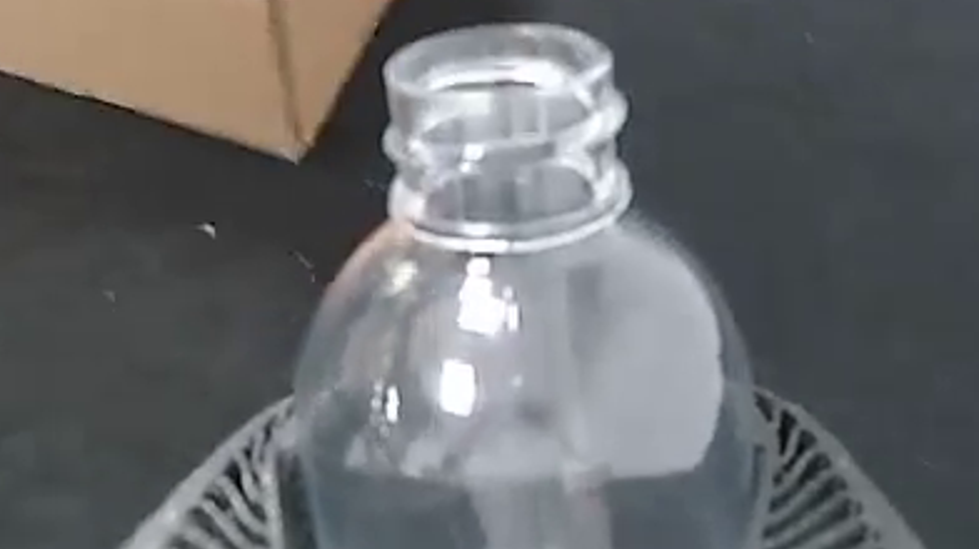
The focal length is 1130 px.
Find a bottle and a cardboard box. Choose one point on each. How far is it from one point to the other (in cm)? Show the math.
Bottle: at (528, 415), depth ≈ 12.2 cm
Cardboard box: at (221, 11), depth ≈ 20.3 cm
Offset across the image ≈ 8.3 cm
Depth offset = 20.3 - 12.2 = 8.1 cm
Distance = √(offset across the image² + depth offset²) = √(8.3² + 8.1²) = 11.6 cm
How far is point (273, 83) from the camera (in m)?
0.217
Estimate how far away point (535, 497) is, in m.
0.122
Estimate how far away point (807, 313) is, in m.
0.229
